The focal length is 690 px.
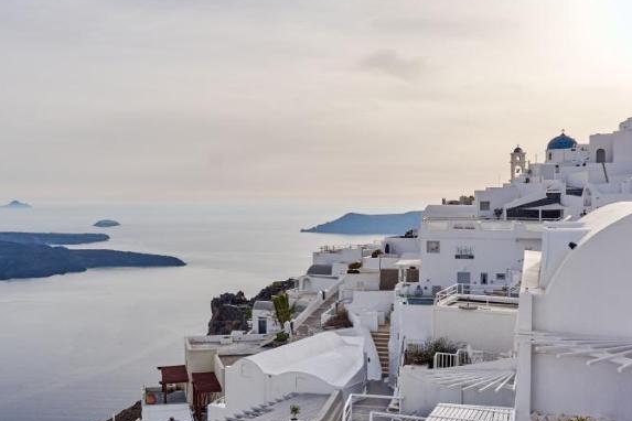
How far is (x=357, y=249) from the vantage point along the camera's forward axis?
62.1 meters

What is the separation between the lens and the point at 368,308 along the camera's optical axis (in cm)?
3308

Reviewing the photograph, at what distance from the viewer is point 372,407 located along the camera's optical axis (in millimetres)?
19199

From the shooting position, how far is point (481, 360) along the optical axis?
20343 mm

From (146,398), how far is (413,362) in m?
16.1

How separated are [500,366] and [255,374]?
9.38m

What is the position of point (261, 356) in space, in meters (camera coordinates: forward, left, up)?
(23.59, 1.90, -5.04)

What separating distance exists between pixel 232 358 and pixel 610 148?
33719mm

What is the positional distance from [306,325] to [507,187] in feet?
74.7

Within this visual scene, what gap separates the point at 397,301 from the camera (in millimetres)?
27127

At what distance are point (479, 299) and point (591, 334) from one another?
39.9 ft

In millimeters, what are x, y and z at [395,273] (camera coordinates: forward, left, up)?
(38899, -4328, -3580)

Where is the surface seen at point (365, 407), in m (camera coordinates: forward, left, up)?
(19.20, -1.32, -5.46)

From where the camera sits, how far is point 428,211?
5215 cm

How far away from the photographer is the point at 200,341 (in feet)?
116

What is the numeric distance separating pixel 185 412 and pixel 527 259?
17.3 m

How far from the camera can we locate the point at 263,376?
22.6 metres

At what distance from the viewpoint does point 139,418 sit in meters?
42.6
